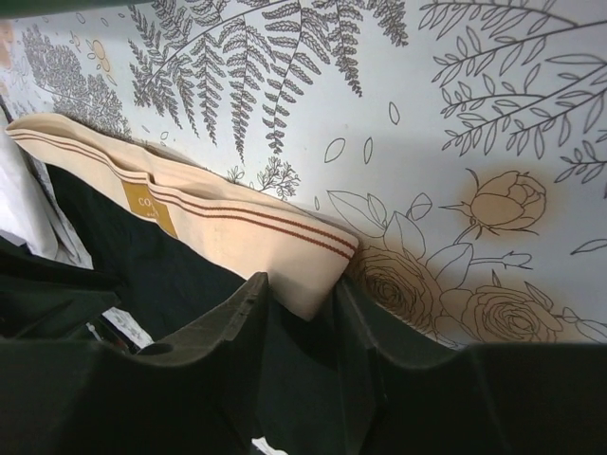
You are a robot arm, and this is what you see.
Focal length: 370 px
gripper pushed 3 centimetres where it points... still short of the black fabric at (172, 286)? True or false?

true

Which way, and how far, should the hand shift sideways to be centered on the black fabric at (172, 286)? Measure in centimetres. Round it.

left 9 centimetres

